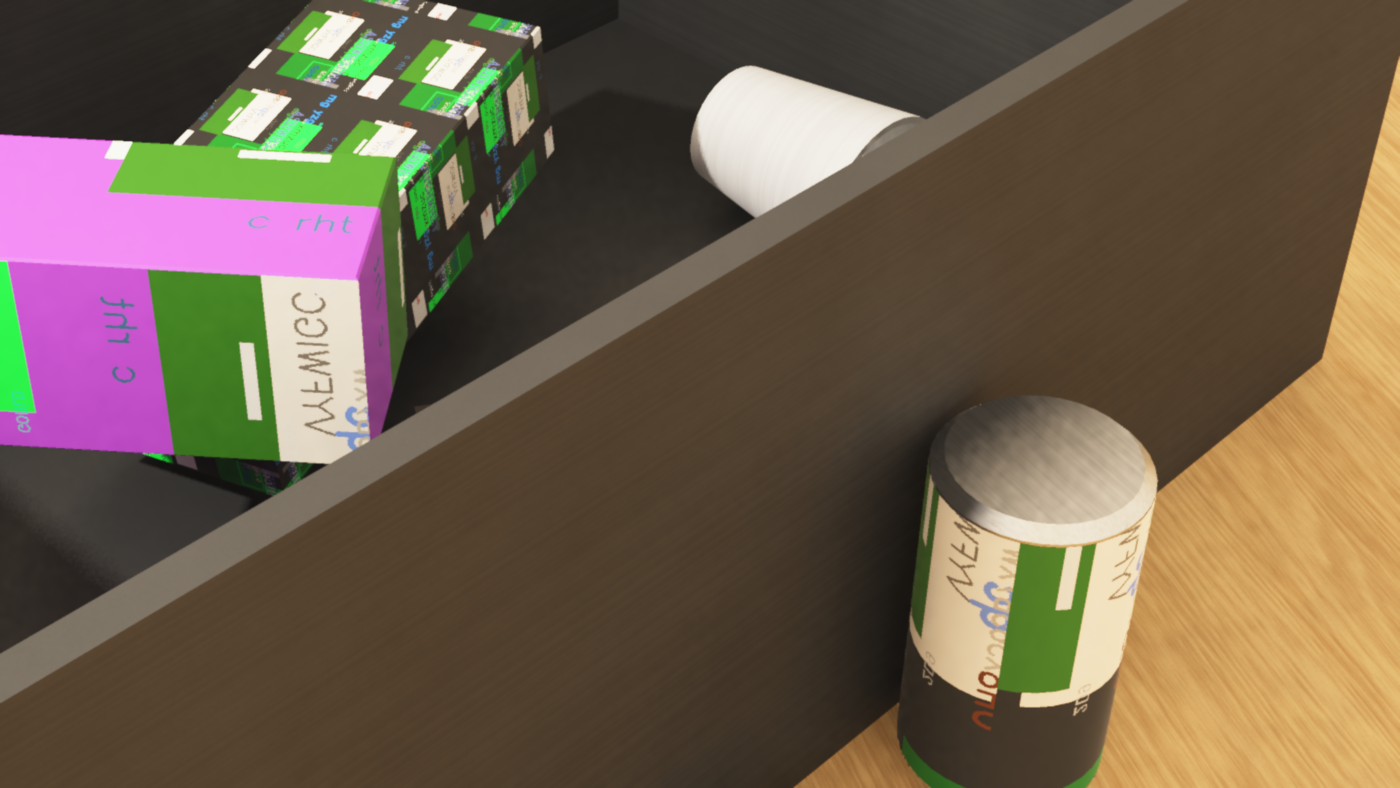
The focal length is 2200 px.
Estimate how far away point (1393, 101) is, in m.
1.040
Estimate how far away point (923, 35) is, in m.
0.938
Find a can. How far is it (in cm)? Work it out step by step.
Pixel: (1022, 594)
Endpoints: (914, 583), (1131, 609)
Size in pixels = √((1131 − 914)² + (609 − 583)²) = 219 px
Real size ≈ 6.4 cm
Depth = focal length × real size ÷ size in pixels = 2200 × 6.4 ÷ 219 = 64.3 cm
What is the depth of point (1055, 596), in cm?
62.5
